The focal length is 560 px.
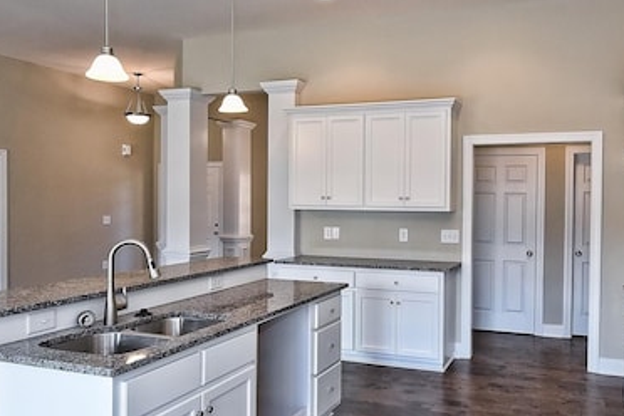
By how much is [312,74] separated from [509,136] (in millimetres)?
2013

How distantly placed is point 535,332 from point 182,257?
12.7 ft

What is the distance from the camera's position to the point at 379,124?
4895mm

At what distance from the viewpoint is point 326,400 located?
339 cm

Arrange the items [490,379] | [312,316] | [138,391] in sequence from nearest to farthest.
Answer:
1. [138,391]
2. [312,316]
3. [490,379]

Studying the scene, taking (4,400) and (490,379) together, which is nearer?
(4,400)

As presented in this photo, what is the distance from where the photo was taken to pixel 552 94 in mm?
4549

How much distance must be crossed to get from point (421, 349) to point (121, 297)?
2.69 m

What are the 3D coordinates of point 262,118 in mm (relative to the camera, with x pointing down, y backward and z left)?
(-1303, -8229, 685)

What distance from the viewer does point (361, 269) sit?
4804 millimetres

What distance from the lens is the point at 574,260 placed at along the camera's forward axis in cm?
558

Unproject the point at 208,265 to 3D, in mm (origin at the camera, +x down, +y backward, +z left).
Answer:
(369, -3645, 640)

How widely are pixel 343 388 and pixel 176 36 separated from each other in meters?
4.04

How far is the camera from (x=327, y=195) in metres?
5.17

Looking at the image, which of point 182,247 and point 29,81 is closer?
point 182,247

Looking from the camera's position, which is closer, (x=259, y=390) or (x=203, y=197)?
(x=259, y=390)

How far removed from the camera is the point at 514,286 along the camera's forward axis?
582 cm

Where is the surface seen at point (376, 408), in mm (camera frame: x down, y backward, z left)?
(1375, -3777, -452)

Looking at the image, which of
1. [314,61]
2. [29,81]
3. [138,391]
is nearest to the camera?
[138,391]

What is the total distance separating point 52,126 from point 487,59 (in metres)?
5.70

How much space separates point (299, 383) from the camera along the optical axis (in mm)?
3287

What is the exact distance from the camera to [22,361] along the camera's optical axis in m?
2.10

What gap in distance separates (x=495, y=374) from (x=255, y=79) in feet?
12.0
